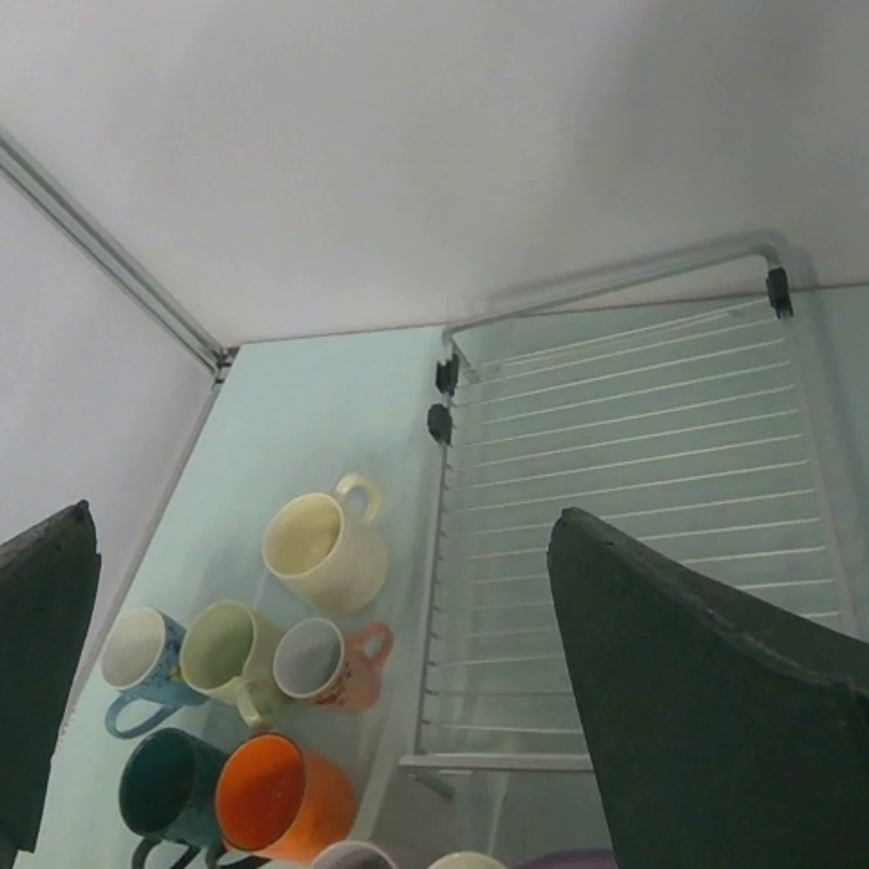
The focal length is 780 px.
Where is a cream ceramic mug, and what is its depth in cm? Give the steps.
Pixel: (326, 547)
Edges: (307, 494), (360, 610)
Size in pixels = sqrt((360 - 307)**2 + (610 - 494)**2) = 128 px
True size ~ 12.2 cm
Distance = focal length * true size / size in pixels = 780 * 12.2 / 128 = 74.3 cm
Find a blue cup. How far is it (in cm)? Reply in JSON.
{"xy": [140, 659], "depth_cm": 75.2}
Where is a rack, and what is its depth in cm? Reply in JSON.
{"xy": [630, 411], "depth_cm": 72.6}
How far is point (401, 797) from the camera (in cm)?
63.9
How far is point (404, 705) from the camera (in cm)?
68.4
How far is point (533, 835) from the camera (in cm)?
57.2
